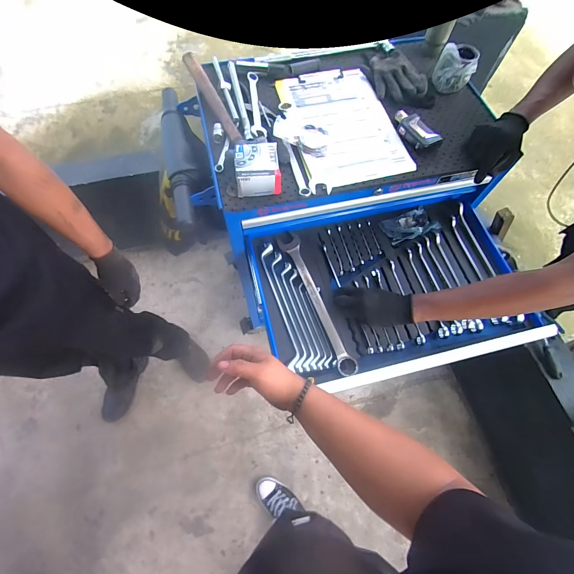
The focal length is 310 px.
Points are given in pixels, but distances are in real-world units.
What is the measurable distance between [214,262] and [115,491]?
105.0 cm

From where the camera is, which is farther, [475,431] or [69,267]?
[475,431]

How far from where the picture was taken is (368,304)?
24.63 inches

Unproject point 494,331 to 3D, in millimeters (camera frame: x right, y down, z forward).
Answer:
(469, 101, 699)

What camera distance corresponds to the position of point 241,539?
1.12 metres

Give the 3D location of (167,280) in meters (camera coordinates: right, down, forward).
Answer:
(-0.626, -0.033, 1.623)

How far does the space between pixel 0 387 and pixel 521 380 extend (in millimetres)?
2126

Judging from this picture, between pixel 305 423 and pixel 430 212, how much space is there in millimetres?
651

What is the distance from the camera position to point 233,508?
115.7cm

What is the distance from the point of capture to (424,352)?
67.8 cm

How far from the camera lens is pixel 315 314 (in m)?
0.69

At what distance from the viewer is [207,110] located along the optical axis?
72.1 cm

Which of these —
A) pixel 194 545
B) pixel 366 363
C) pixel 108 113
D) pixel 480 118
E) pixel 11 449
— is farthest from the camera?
pixel 108 113

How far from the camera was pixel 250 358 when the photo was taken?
0.46 metres

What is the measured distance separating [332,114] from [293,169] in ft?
0.62

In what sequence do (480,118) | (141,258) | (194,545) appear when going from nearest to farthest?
(480,118) < (194,545) < (141,258)

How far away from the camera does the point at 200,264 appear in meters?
1.65

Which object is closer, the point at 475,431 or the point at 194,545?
the point at 194,545

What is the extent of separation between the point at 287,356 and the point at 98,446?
109.7 cm

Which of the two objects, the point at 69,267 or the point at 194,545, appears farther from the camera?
the point at 194,545

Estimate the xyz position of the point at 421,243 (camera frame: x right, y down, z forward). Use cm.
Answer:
(33.4, -10.8, 77.2)

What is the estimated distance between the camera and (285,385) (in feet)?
1.40

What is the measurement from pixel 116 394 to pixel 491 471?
1.59 m
